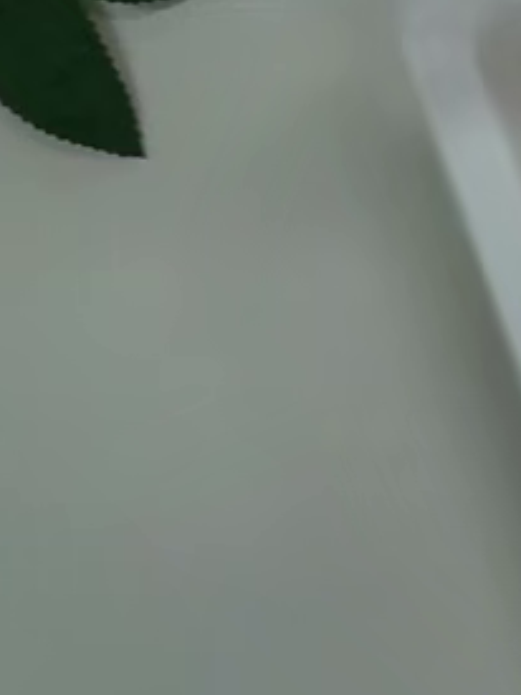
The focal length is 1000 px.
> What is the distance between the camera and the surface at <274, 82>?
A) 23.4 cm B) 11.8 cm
A
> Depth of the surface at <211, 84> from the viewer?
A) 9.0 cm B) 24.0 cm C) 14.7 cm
B
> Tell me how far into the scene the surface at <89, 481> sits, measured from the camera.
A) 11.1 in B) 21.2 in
A
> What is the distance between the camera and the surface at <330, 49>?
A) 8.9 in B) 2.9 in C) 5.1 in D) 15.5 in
A
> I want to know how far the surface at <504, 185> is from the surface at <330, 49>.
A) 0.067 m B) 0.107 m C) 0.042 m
A
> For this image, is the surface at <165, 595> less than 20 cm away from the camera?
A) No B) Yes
A
